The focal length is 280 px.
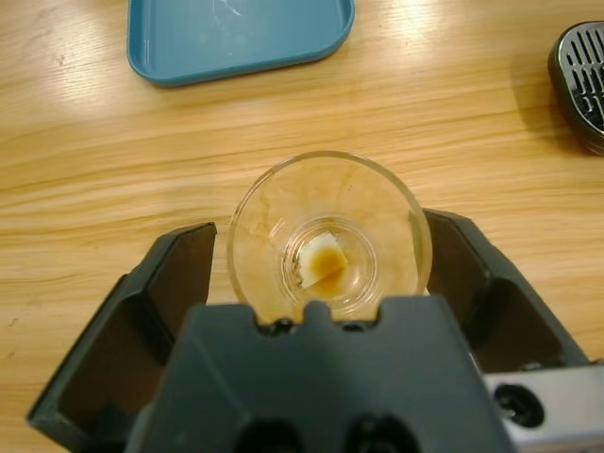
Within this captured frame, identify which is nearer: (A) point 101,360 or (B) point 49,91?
(A) point 101,360

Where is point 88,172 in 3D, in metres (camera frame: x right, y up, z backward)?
(-0.162, 0.054, -0.205)

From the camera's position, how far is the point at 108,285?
189 mm

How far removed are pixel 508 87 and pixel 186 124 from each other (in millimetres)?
224

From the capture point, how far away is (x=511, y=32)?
0.629ft

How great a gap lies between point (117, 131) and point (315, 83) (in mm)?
151

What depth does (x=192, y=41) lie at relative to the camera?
0.701 feet

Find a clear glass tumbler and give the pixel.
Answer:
(329, 203)

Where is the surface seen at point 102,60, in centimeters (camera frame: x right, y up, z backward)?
(-16.6, 14.8, -22.1)

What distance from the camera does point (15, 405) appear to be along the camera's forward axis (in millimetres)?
182

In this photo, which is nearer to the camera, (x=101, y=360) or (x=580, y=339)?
(x=101, y=360)

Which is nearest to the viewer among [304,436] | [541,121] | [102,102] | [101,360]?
[304,436]

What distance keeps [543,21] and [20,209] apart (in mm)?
408

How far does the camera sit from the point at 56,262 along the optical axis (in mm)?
196

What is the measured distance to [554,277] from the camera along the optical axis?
0.538 ft

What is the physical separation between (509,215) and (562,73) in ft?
0.287

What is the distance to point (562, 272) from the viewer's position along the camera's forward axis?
16.4 cm

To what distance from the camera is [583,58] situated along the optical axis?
15.8 cm
